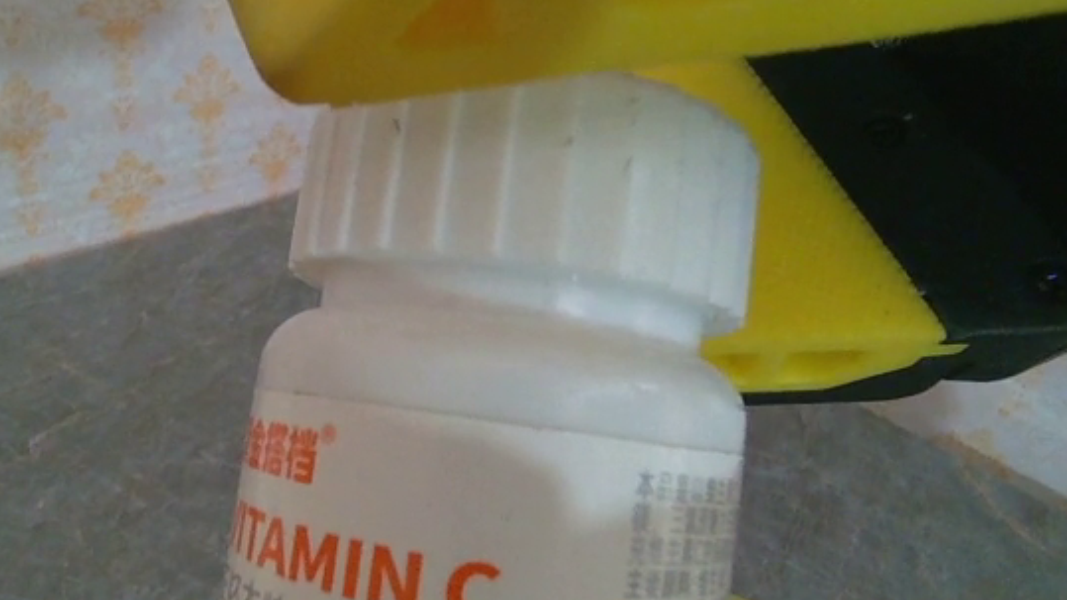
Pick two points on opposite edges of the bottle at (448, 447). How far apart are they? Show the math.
Real size ≈ 4.0 cm
Opposite edges: (249, 425), (737, 481)
Size in pixels = sqrt((737 - 249)^2 + (481 - 425)^2) = 491 px
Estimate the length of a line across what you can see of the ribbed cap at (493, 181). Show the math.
Real size ≈ 3.8 cm
Opposite edges: (310, 160), (752, 213)
Size in pixels = sqrt((752 - 310)^2 + (213 - 160)^2) = 445 px
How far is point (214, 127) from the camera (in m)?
0.60
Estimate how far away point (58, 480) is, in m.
0.38
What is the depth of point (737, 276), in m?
0.07
